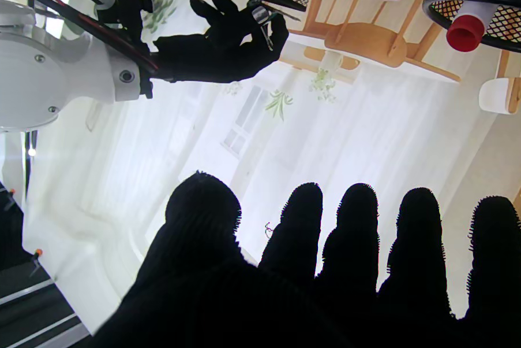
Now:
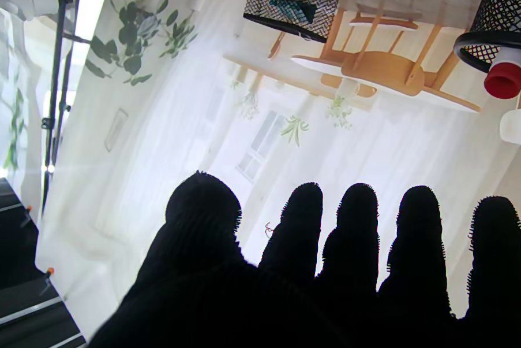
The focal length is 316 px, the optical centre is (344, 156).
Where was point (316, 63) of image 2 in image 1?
[299, 36]
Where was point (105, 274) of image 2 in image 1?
[94, 253]
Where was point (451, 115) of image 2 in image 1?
[432, 86]
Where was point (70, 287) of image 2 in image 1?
[60, 268]
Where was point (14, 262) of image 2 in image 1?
[3, 247]
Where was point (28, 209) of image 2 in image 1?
[11, 192]
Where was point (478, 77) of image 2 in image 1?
hidden
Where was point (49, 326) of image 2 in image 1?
[43, 308]
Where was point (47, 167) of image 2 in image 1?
[27, 151]
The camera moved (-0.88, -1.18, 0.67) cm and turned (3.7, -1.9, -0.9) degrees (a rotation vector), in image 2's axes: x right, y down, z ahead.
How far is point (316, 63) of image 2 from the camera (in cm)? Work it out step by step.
Match in image 1: (299, 36)
Lens distortion: small
Without the rotation = (299, 36) rotated by (-3.7, 1.9, 0.9) degrees = (312, 59)
Disparity in x = 312 − 316 = -4 px, too small to triangulate
Depth by eye ≈ 63.6 cm
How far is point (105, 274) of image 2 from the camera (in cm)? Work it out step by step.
Match in image 1: (94, 253)
Lens distortion: small
Without the rotation = (94, 253) rotated by (-3.7, 1.9, 0.9) degrees = (104, 269)
Disparity in y = 269 − 274 = -5 px, too small to triangulate
Depth by eye ≈ 88.8 cm
